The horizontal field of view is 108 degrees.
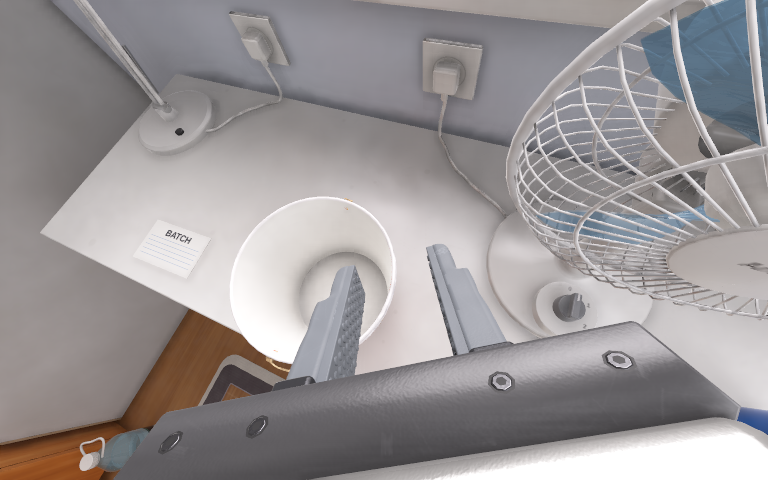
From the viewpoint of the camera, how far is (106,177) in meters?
0.59

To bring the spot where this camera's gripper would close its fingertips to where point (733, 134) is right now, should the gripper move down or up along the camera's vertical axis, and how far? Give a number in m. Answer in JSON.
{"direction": "up", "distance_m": 0.086}

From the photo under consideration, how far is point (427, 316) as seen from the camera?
40.2 centimetres

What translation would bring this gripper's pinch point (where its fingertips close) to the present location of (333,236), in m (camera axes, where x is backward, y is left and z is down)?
(-0.247, 0.077, -0.022)

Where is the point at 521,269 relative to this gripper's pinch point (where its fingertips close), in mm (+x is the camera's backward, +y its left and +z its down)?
(-232, -181, 23)

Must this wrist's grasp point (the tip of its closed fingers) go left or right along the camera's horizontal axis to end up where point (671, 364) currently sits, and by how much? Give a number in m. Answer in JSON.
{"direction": "right", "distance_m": 0.043}

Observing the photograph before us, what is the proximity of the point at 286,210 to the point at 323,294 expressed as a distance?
5.74 inches

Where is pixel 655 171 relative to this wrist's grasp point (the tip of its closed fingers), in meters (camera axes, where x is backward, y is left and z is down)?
(-0.079, -0.216, -0.073)

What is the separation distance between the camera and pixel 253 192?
0.52 meters

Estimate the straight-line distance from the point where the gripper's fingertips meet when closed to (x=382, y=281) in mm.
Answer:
266

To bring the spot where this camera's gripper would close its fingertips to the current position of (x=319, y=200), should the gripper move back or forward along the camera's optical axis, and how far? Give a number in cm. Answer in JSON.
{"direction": "forward", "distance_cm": 17.8}

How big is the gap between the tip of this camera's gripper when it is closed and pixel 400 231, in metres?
0.31

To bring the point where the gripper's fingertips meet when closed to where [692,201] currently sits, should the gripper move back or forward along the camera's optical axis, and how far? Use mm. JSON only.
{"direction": "forward", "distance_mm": 64}

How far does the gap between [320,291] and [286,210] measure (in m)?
0.14

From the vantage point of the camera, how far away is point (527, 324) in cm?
36.8

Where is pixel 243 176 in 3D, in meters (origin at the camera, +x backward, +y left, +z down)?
(-0.541, 0.269, -0.122)

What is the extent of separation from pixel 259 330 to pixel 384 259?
16.1 cm

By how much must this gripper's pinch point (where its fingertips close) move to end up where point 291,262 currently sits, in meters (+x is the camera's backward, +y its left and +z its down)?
(-0.242, 0.135, 0.015)

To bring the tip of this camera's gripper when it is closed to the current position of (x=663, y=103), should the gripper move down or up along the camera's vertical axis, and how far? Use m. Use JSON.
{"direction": "up", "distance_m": 0.106}

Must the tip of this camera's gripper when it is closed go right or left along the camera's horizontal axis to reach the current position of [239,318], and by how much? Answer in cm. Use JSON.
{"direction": "left", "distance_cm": 15.4}
